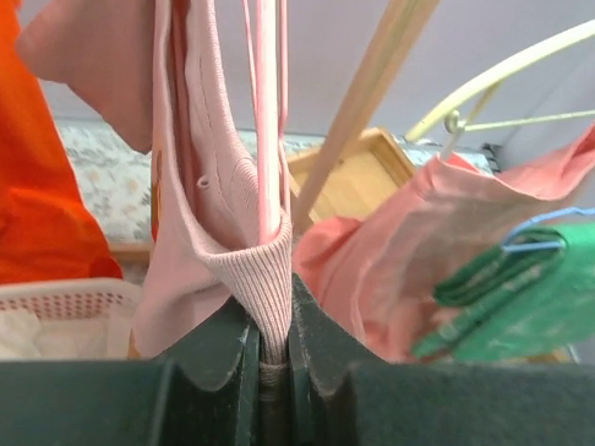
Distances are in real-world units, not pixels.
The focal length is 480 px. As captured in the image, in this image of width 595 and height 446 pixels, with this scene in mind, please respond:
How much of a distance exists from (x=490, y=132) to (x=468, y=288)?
22.16 inches

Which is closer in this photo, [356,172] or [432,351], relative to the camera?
[432,351]

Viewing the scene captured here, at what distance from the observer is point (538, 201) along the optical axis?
19.43 inches

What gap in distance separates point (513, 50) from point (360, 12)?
0.289 meters

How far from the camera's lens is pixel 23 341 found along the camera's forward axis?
51.3 centimetres

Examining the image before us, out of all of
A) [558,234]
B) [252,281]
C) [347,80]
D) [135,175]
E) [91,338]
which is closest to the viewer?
[252,281]

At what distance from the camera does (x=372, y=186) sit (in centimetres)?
84.6

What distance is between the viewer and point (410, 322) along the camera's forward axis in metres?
0.645

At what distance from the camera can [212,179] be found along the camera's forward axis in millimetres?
142

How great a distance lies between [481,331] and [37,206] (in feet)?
1.829

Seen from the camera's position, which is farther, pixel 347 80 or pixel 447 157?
pixel 347 80

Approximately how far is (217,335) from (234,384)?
21 mm

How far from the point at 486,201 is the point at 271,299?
43.2 cm

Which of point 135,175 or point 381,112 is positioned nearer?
point 135,175

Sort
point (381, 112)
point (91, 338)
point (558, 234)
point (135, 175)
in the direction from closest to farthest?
point (558, 234)
point (91, 338)
point (135, 175)
point (381, 112)

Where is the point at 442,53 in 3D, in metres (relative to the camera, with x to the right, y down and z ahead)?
(0.240, -0.281, 0.801)

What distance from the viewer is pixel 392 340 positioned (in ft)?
2.102

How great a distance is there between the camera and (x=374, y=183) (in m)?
0.851

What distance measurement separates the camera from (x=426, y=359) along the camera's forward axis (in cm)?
61.4

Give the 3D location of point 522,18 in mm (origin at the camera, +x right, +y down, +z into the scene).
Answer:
(352, -320, 760)

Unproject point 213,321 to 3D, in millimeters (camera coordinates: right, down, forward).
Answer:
(-17, 20, 99)

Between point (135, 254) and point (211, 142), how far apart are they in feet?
1.751

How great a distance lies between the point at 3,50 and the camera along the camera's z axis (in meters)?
0.474
